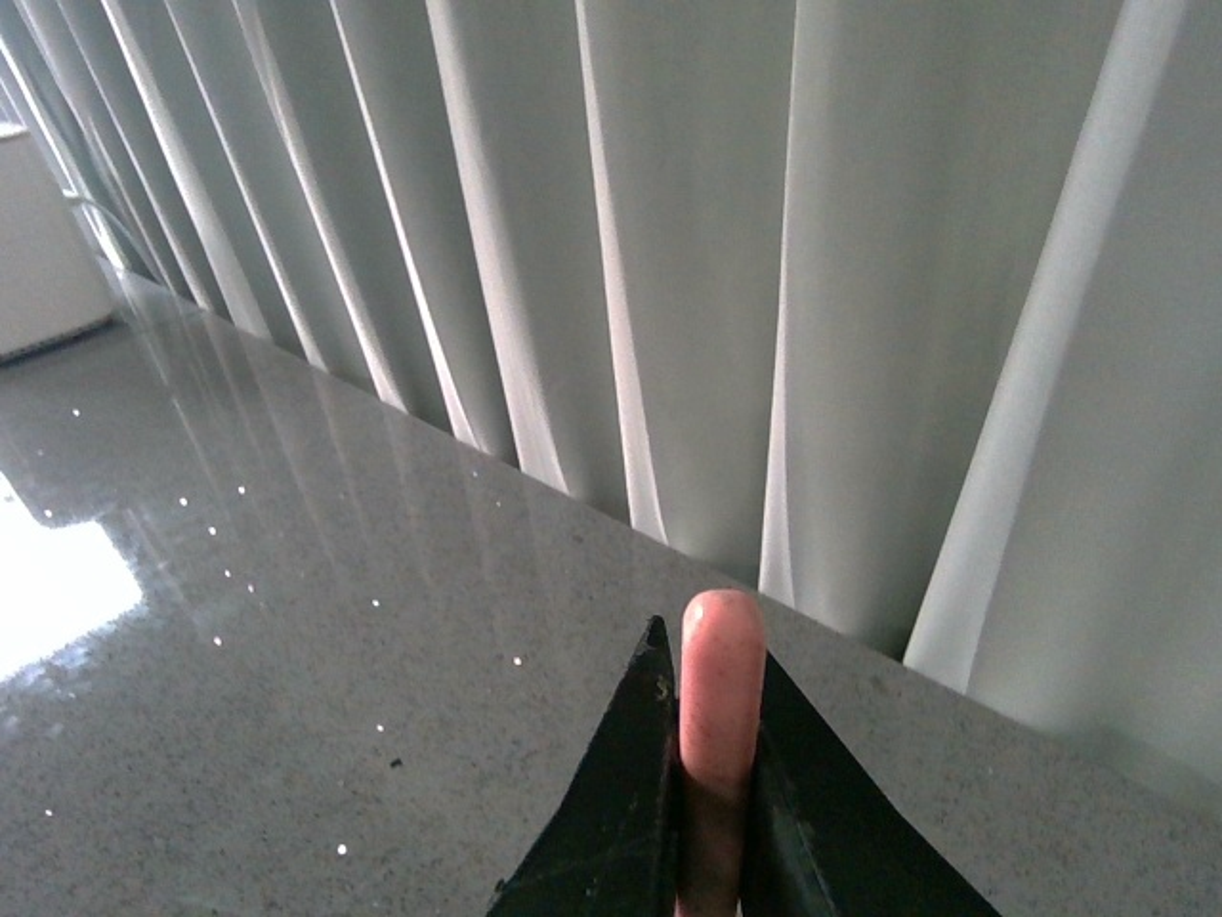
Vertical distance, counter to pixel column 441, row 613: 0 centimetres
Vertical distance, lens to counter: 44 centimetres
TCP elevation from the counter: 36 centimetres
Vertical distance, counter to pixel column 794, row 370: 22 centimetres
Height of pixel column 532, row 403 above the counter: 10 centimetres
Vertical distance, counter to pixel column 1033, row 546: 15 centimetres
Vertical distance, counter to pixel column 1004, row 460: 20 centimetres
